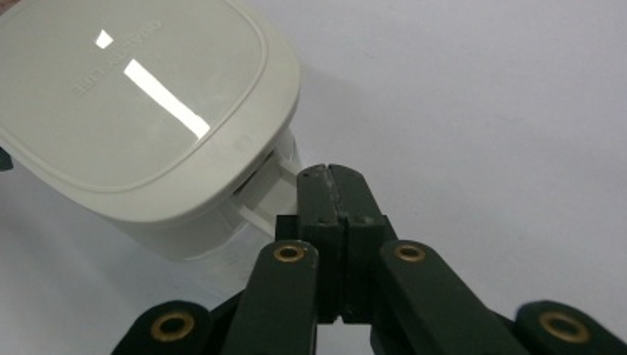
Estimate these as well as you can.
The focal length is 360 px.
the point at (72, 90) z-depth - 11 cm
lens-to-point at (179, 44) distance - 11 cm
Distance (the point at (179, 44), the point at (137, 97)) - 2 cm
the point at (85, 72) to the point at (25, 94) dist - 2 cm
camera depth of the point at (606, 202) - 18 cm
